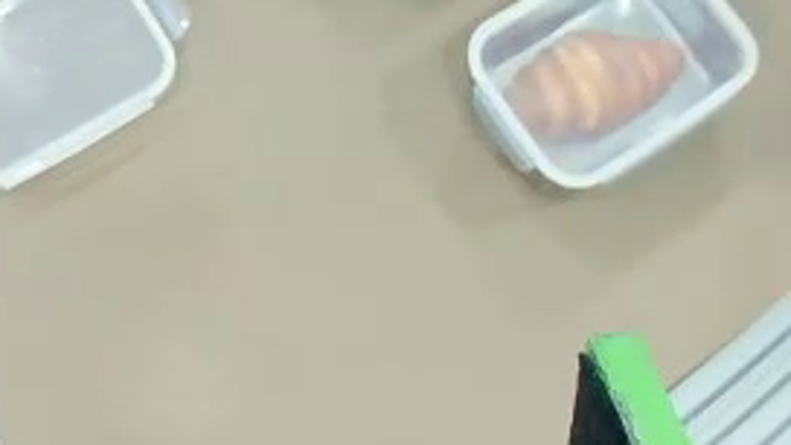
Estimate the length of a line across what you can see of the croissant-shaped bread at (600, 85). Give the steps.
Actual span ≈ 7.4 cm
Edge pixels: (567, 35), (623, 119)
Span in pixels = √((623 − 567)² + (119 − 35)²) = 101 px
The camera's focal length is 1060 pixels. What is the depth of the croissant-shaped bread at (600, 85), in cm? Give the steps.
Distance = focal length × actual span ÷ span in pixels = 1060 × 7.4 ÷ 101 = 77.7 cm
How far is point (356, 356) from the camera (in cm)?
67.5
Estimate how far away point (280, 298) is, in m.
0.69
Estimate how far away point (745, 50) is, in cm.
69.0
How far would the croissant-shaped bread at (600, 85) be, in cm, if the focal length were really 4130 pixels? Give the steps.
Distance = focal length × actual span ÷ span in pixels = 4130 × 7.4 ÷ 101 = 302.6 cm
